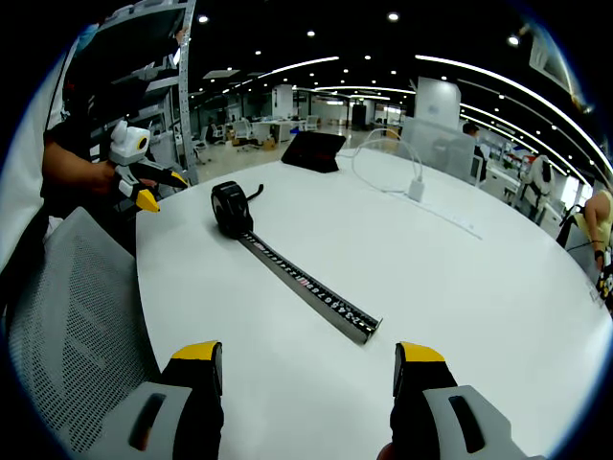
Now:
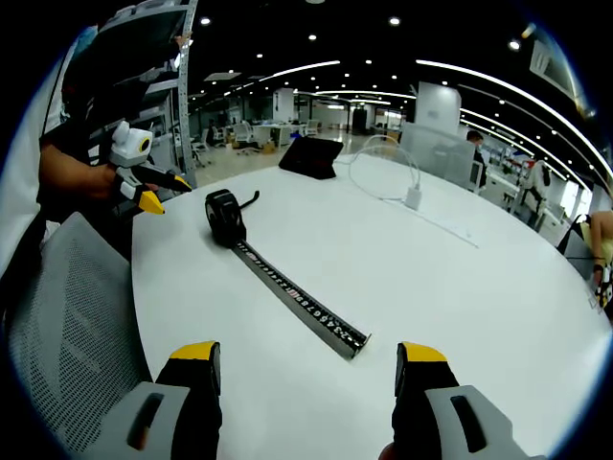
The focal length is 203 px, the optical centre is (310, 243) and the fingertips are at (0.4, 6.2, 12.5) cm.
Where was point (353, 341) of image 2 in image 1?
[365, 326]
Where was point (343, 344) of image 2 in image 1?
[355, 329]
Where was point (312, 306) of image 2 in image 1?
[323, 293]
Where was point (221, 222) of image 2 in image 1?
[228, 214]
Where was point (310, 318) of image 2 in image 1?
[322, 305]
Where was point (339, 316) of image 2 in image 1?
[350, 302]
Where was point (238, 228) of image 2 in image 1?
[245, 219]
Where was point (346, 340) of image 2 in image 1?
[358, 325]
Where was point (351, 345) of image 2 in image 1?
[363, 330]
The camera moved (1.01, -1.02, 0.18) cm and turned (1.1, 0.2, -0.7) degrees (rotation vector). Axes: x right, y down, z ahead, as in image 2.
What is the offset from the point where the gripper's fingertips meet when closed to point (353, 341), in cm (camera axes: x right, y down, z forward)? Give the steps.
Same point in image 1: (365, 326)
Lens distortion: small
Corrected for the turn = (365, 326) rotated by (-1.1, -0.2, 0.7) degrees = (364, 331)
Disparity in x = 364 − 353 = 11 px
Pixels from centre = 364 − 310 = 54 px
Depth = (focal length × move right − pixels from centre × move ahead) / disparity = (203 × 1.01 − 54 × 0.18) / 11 = (205.03 − 9.72) / 11 = 195.31 / 11 = 17.8 cm
Right of the camera ≈ 4.2 cm
Down from the camera ≈ 9.5 cm
Offset = (right, down, depth) − fingertips = (4.2, 9.5, 17.8) − (0.4, 6.2, 12.5) = (3.8, 3.3, 5.3) cm
Would the fingertips close on that exact spot? no
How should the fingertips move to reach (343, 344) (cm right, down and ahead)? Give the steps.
Same point in image 1: (355, 329)
Lens distortion: small
Corrected for the turn = (355, 329) rotated by (-1.1, -0.2, 0.7) degrees = (354, 334)
Disparity in x = 354 − 343 = 11 px
Pixels from centre = 354 − 310 = 44 px
Depth = (focal length × move right − pixels from centre × move ahead) / disparity = (203 × 1.01 − 44 × 0.18) / 11 = (205.03 − 7.92) / 11 = 197.11 / 11 = 17.9 cm
Right of the camera ≈ 3.2 cm
Down from the camera ≈ 9.8 cm
Offset = (right, down, depth) − fingertips = (3.2, 9.8, 17.9) − (0.4, 6.2, 12.5) = (2.8, 3.6, 5.4) cm
Would the fingertips close on that exact spot? no
